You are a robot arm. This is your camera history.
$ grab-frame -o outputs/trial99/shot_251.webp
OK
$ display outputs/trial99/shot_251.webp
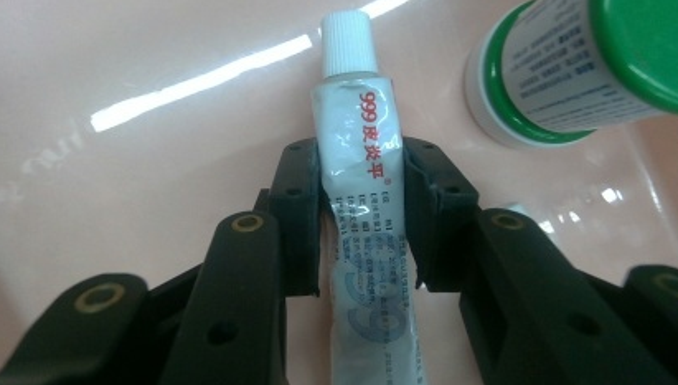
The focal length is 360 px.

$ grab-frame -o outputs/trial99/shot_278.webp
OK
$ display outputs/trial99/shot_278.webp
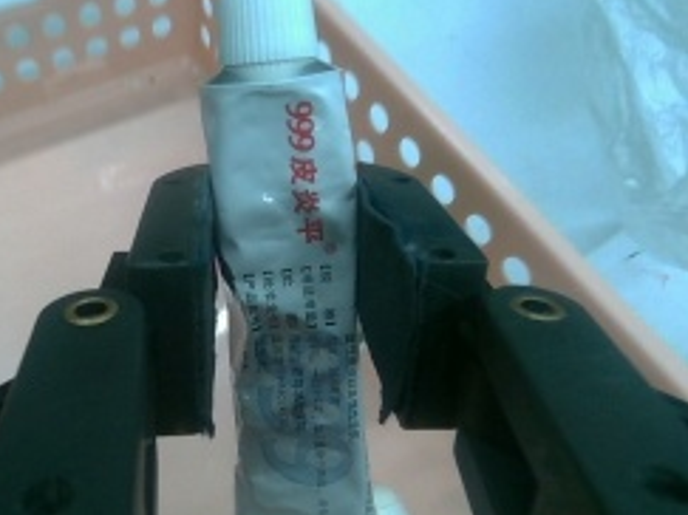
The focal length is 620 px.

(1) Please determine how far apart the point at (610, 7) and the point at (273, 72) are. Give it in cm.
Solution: 31.5cm
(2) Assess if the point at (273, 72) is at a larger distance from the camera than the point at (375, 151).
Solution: No
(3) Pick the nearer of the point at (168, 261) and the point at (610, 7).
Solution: The point at (168, 261)
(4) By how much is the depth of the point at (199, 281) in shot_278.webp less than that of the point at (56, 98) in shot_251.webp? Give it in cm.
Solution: 3.0cm
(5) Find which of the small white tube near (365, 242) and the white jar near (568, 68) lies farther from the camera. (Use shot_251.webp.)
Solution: The small white tube
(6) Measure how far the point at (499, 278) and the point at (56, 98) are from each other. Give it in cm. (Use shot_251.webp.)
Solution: 13.0cm
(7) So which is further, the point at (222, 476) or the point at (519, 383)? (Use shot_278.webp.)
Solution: The point at (222, 476)
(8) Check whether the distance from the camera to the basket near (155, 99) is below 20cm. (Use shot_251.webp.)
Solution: Yes
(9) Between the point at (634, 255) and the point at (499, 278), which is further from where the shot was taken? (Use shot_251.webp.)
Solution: The point at (634, 255)
